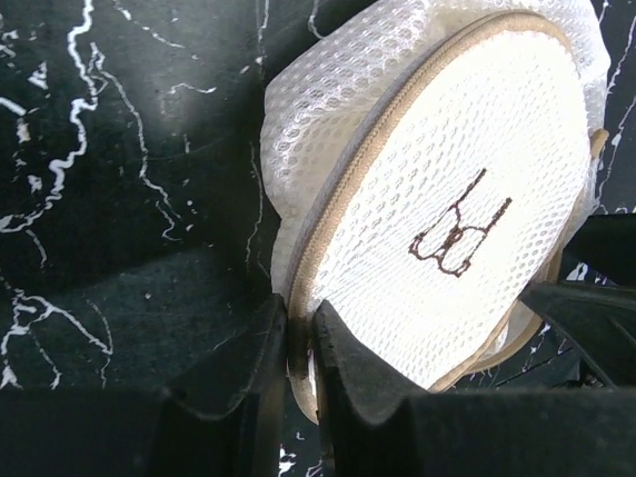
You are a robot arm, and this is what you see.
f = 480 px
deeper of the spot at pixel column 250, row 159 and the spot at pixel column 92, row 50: the spot at pixel column 250, row 159
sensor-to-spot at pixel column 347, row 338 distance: 106 mm
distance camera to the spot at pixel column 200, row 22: 135 mm
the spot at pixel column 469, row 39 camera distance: 138 mm
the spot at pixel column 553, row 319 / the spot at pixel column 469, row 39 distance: 146 mm
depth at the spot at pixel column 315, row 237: 126 mm
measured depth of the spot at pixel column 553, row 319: 227 mm
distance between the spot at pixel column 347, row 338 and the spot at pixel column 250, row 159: 81 mm
